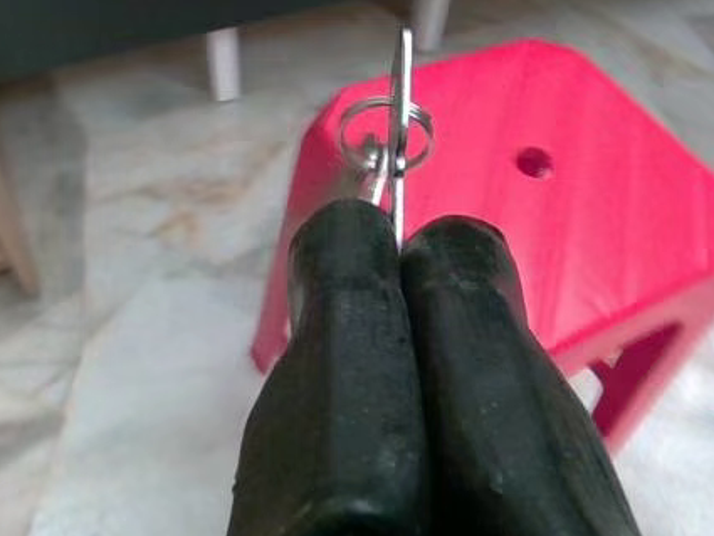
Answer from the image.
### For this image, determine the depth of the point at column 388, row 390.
6.2cm.

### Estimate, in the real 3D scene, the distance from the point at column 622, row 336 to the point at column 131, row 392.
60.9cm.

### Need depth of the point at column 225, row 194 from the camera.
104.3cm.

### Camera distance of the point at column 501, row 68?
57.8cm.

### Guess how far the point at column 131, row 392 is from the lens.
85.1cm.

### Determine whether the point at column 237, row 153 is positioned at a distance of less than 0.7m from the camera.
No.

